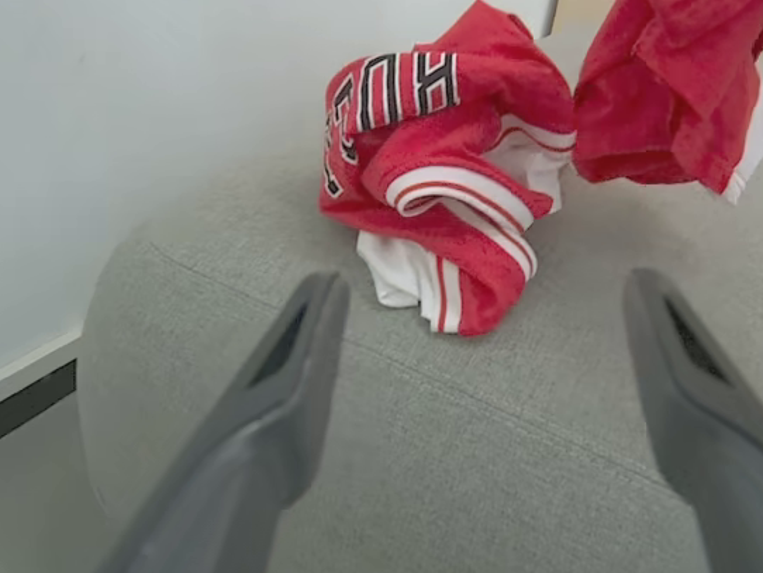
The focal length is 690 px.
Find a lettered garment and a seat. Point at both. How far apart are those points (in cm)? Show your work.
Lettered garment: pixel (438, 166), depth ≈ 36.1 cm
Seat: pixel (549, 504), depth ≈ 33.1 cm
Offset in the image plane ≈ 17.5 cm
Depth offset = 36.1 - 33.1 = 3.0 cm
Total distance = √(offset in the image plane² + depth offset²) = √(17.5² + 3.0²) = 17.8 cm
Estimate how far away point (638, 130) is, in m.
0.385
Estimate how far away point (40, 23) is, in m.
0.561
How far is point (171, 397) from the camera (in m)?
0.405
